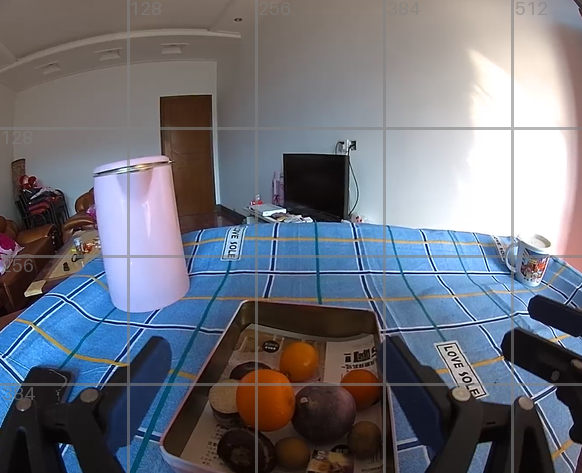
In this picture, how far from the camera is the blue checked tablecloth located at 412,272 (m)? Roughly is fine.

0.45

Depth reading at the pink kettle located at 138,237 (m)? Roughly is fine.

0.31

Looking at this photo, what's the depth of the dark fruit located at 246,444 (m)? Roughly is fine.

0.13

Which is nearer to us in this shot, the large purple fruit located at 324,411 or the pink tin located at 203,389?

large purple fruit

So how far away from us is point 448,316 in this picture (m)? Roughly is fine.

0.32

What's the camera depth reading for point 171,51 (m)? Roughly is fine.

3.00

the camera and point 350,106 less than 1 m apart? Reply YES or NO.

NO

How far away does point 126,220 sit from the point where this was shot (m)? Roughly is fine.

0.30

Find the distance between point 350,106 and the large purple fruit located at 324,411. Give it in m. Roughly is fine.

1.94

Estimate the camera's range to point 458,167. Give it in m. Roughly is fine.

1.16

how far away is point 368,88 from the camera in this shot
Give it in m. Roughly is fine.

1.55

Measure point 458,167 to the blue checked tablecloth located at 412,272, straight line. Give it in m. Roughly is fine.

1.06

